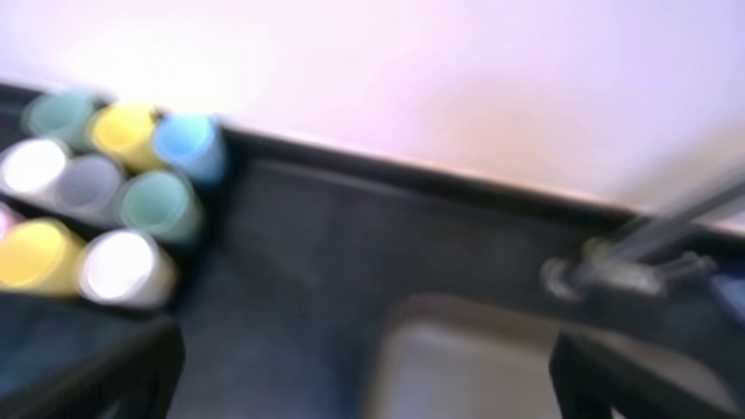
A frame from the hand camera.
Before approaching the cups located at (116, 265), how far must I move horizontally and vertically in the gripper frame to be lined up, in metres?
Left: 0.275 m, then down: 0.167 m
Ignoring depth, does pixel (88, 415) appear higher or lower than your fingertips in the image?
Lower
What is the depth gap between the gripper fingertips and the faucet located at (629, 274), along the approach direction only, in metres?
0.277 m
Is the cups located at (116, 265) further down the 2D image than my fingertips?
No
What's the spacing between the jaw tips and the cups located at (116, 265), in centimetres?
40.7 cm
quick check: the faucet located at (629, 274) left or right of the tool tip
Right
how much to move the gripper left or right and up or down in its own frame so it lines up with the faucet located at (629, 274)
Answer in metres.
Right: 0.287 m, then down: 0.190 m
